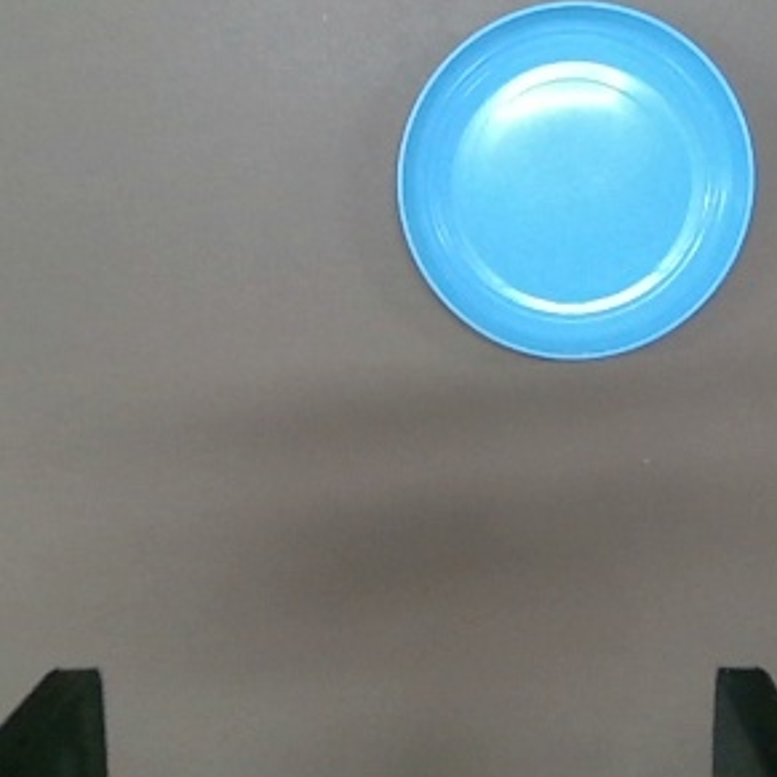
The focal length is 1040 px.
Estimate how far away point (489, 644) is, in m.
0.640
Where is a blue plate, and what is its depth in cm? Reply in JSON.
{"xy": [580, 153], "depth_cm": 58.8}
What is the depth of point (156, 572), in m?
0.631
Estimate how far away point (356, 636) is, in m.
0.638
